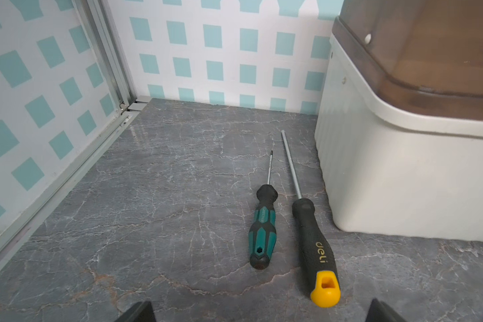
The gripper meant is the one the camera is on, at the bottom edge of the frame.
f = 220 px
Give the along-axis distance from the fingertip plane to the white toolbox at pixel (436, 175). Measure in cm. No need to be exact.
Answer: 9 centimeters
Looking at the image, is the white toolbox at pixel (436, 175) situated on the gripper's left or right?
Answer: right
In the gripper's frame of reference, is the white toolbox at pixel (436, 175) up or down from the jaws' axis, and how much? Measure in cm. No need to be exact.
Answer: 2 centimeters up
